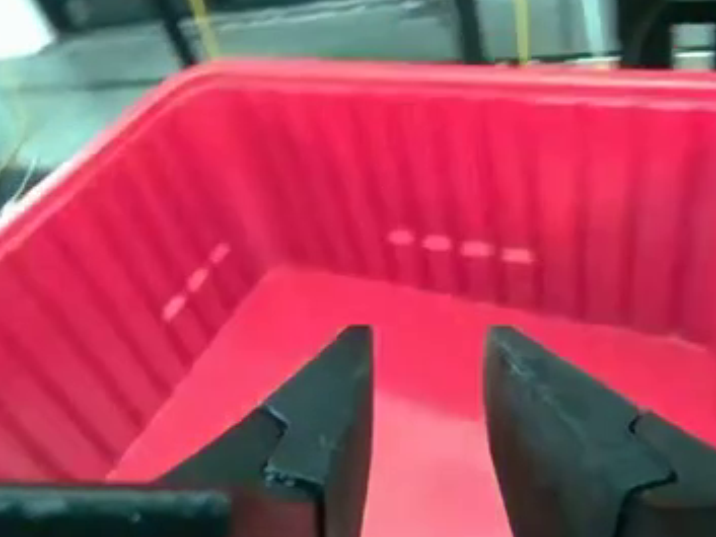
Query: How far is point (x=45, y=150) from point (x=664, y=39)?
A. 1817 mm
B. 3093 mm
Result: B. 3093 mm
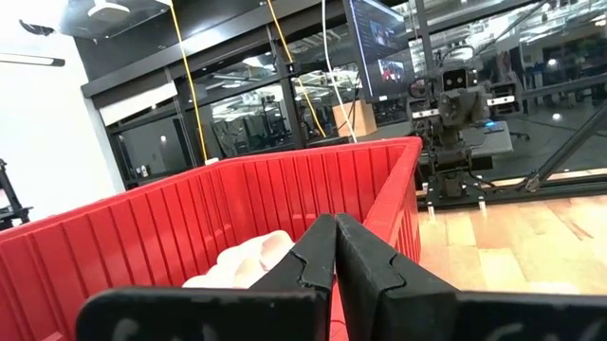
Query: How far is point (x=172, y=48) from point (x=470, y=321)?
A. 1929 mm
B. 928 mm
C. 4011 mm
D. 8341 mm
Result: C. 4011 mm
